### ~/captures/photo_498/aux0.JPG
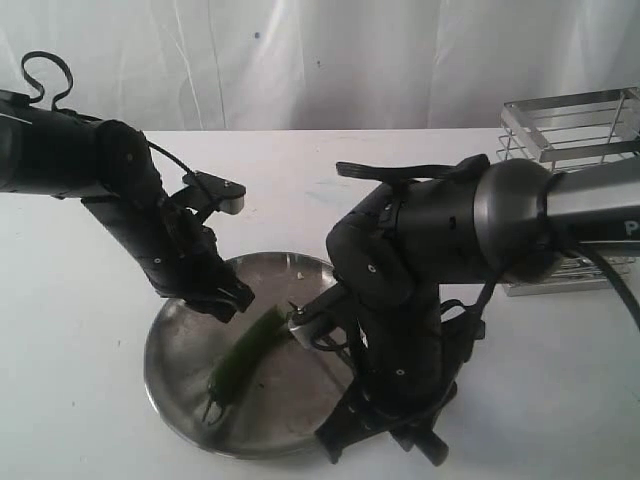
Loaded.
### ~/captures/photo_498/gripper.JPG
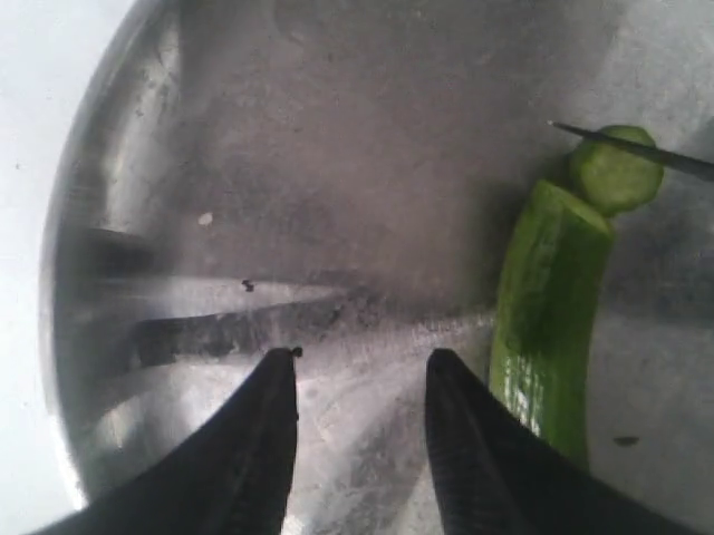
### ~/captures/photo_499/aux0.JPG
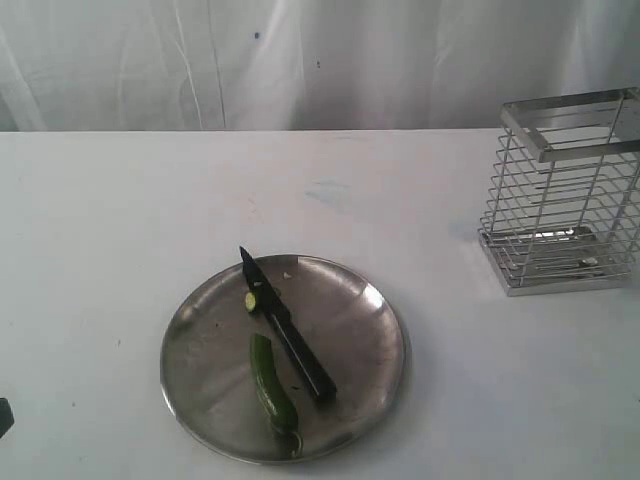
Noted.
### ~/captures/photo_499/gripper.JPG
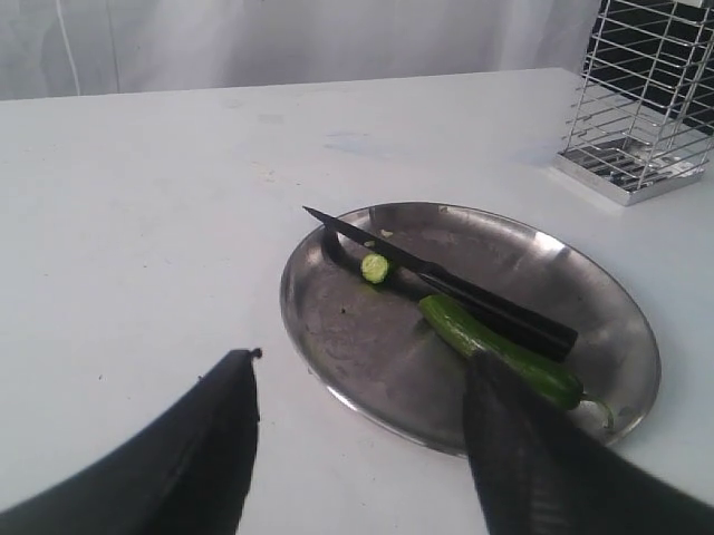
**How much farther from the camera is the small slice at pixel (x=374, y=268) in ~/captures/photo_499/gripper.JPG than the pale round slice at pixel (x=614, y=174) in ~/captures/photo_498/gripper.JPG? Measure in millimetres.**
252 millimeters

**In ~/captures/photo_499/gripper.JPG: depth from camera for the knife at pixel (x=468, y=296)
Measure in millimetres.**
372 millimeters

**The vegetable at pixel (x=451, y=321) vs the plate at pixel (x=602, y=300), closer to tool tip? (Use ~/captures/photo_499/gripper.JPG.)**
the vegetable

